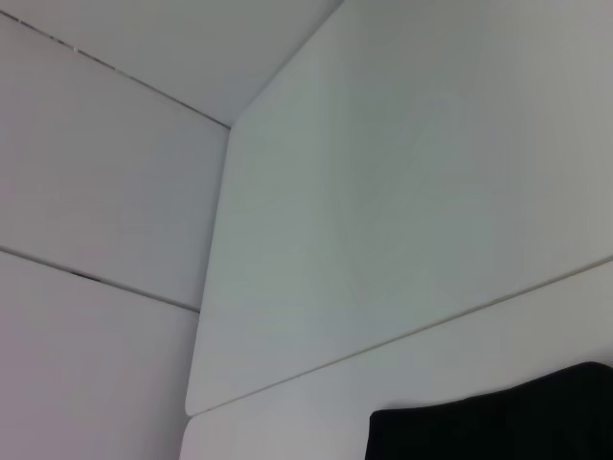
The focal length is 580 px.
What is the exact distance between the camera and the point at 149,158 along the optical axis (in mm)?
1010

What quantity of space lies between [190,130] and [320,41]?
30.7cm

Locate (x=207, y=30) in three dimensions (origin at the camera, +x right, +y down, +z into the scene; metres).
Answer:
(-0.172, -0.331, 0.958)

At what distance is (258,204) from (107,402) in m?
0.361

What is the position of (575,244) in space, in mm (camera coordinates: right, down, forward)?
(189, 9, 421)

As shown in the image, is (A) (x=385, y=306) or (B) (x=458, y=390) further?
(A) (x=385, y=306)

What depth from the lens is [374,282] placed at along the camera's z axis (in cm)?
59.7

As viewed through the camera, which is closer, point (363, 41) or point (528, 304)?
point (528, 304)

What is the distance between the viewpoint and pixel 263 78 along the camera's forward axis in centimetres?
104.6

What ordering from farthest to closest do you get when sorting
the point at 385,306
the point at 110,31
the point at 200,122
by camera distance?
the point at 200,122, the point at 110,31, the point at 385,306

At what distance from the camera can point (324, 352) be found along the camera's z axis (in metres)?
0.628

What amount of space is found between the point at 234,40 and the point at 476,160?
579 millimetres

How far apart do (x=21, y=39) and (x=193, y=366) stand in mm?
589

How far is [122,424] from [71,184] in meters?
0.371

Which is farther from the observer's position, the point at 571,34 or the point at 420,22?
the point at 420,22

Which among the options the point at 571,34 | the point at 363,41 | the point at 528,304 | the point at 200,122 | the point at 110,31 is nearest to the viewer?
the point at 528,304

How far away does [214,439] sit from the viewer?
0.767 metres

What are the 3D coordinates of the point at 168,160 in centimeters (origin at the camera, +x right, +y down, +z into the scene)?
(-25.5, -12.7, 103.1)

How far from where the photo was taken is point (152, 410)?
0.865 metres

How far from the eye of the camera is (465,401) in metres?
0.450

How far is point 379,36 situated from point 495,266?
42.4 cm

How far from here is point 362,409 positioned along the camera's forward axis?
544 millimetres

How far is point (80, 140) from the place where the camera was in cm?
94.5
